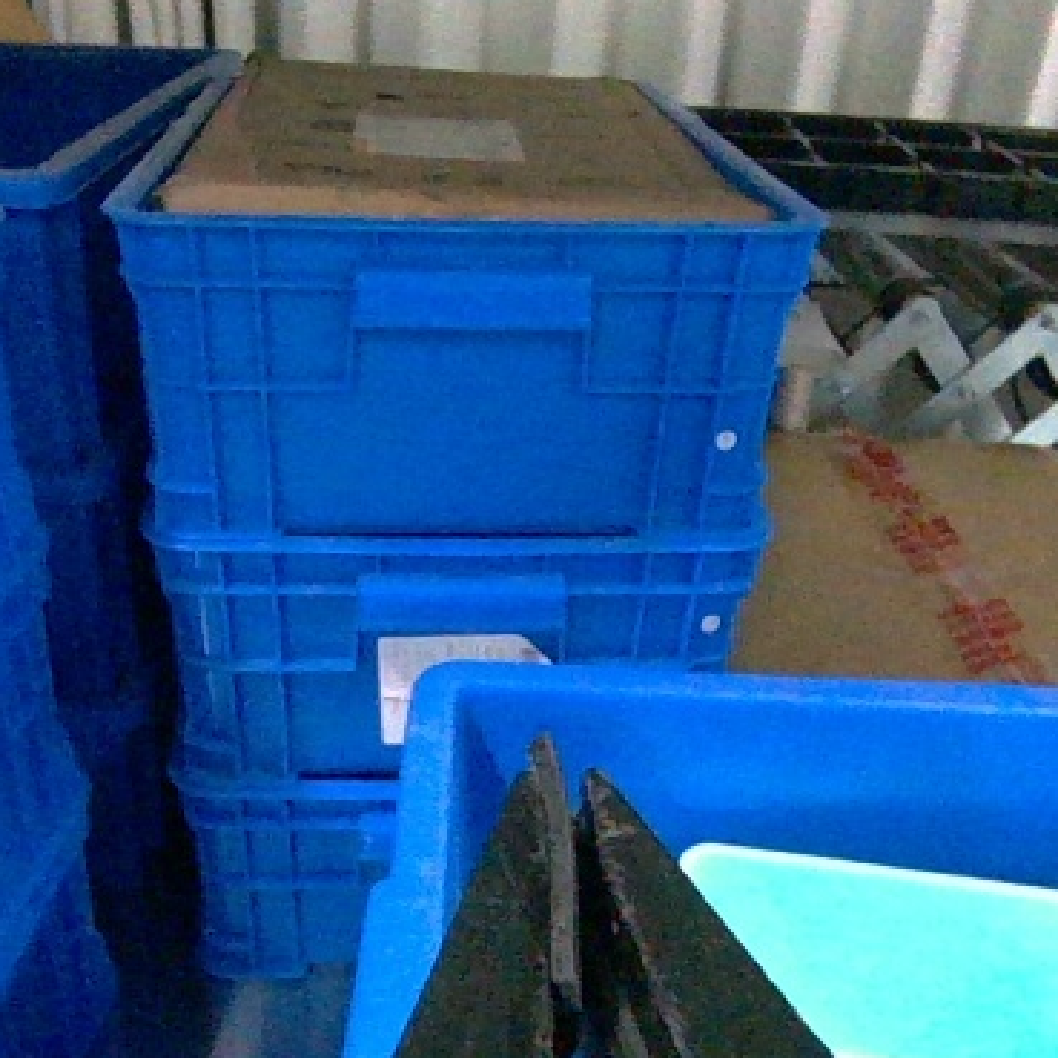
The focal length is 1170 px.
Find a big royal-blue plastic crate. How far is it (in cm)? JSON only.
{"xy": [351, 374], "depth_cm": 53.3}
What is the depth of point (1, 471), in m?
0.518
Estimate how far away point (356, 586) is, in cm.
58.1
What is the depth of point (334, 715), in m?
0.628
